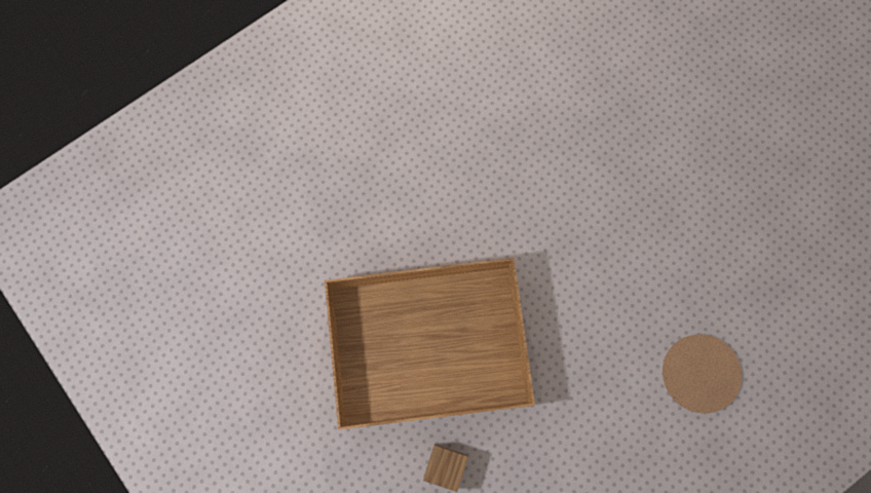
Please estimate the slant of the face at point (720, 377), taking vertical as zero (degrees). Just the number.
90
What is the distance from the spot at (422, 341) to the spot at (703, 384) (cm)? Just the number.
34.4
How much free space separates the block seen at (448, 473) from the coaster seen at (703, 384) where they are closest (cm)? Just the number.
25.5
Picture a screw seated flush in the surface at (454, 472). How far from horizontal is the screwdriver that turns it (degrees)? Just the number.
90
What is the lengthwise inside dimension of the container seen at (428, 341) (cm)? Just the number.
22.0
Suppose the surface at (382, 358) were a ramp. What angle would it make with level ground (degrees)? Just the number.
0
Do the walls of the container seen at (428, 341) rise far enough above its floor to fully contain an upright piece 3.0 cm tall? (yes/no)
yes
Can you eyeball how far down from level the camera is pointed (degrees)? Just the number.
79
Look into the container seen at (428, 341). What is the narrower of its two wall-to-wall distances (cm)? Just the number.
16.7
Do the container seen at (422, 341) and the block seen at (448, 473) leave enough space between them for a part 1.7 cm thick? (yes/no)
yes
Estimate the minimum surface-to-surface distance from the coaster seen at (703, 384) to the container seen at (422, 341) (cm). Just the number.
16.7
